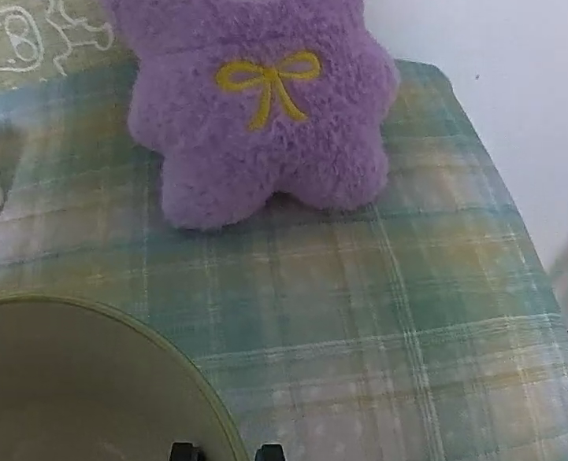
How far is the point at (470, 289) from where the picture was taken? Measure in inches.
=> 9.0
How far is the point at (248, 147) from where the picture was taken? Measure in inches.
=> 8.4
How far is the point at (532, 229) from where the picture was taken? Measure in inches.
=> 22.5
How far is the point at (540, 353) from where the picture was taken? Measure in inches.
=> 8.2
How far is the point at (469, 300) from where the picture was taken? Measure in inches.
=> 8.9
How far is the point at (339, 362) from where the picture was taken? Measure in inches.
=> 8.1
